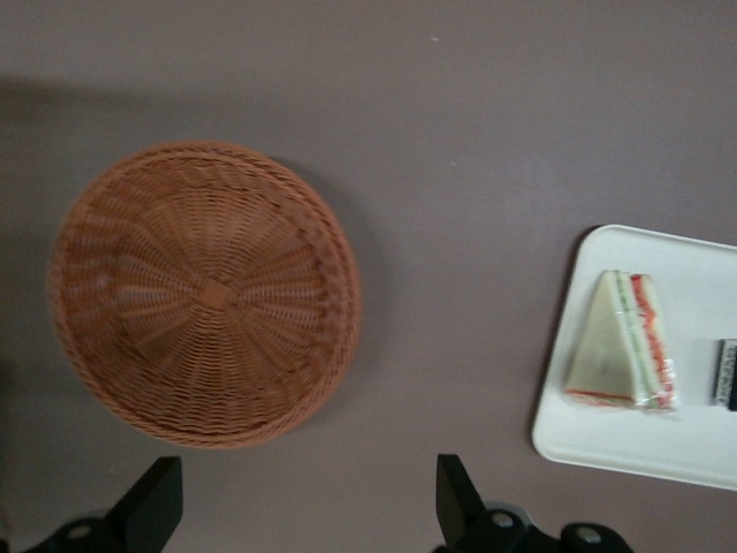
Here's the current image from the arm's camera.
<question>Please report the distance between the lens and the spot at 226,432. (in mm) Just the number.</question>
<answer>446</answer>
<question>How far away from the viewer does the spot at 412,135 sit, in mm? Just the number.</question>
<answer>447</answer>
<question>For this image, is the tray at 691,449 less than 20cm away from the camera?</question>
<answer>No.</answer>
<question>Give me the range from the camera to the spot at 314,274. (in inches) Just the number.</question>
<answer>18</answer>
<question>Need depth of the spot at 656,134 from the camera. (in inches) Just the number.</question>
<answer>18</answer>
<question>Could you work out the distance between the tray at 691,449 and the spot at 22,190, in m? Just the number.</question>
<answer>0.77</answer>
